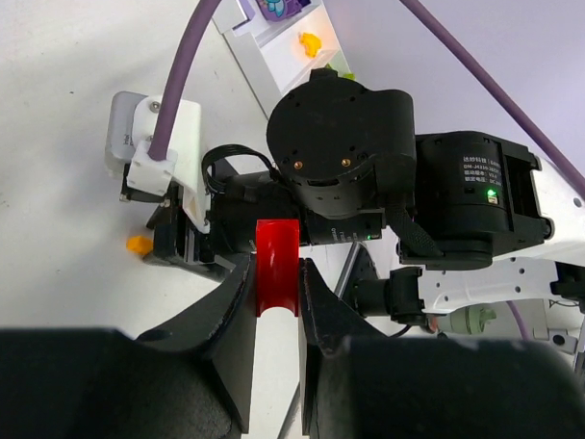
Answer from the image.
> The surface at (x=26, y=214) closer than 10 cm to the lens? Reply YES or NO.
NO.
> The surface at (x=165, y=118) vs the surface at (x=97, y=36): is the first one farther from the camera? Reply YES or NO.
NO.
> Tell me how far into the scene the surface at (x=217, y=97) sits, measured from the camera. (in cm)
44.4 cm.
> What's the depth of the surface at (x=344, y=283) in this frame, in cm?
63.2 cm.
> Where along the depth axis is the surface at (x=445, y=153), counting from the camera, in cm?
22.4 cm.
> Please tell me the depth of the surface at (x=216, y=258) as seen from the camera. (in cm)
25.1 cm.
